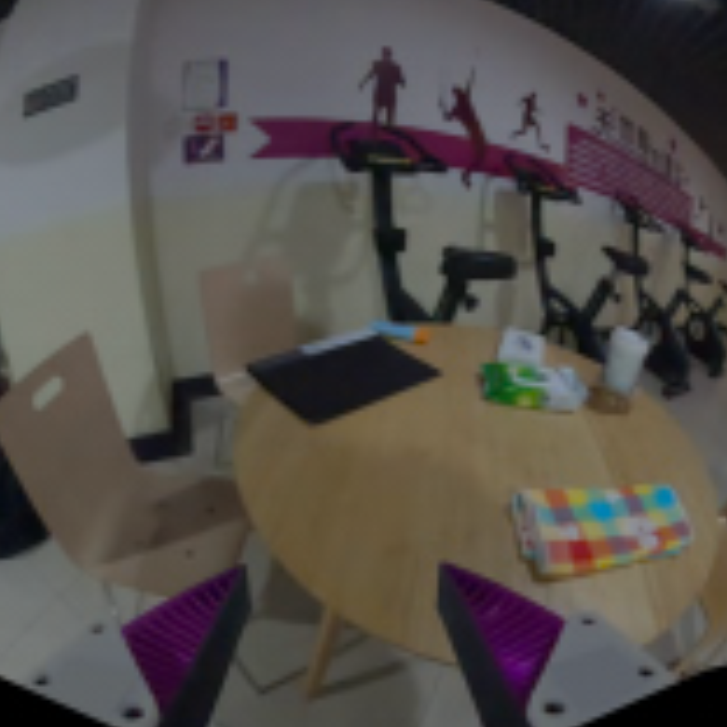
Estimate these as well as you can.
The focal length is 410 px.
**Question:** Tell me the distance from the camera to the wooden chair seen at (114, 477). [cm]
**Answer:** 89 cm

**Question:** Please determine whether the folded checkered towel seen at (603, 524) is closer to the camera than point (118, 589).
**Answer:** yes

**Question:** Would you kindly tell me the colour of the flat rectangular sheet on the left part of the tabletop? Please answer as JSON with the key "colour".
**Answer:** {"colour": "black"}

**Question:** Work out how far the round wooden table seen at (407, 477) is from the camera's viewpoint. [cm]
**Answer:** 54 cm

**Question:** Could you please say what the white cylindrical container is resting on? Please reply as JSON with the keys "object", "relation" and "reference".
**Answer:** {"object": "white cylindrical container", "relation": "on", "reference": "table"}

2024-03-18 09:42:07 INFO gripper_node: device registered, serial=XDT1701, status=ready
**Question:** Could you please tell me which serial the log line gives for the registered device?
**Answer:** The serial given in the log line is XDT1701.

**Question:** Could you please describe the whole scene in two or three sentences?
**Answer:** The photo shows a round table with several items on it, including a folded checked cloth, a dark flat sheet and a green and white packet, with chairs around it. Behind it, a row of exercise bikes stands along a wall decorated with sports silhouettes. Two gripper fingers with purple inner faces reach in from the bottom of the view.

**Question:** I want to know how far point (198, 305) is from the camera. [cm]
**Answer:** 208 cm

